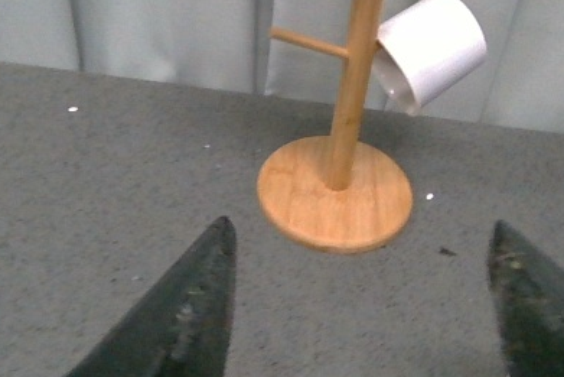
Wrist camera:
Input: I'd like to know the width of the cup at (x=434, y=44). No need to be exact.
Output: about 9 centimeters
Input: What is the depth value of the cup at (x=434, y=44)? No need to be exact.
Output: about 40 centimeters
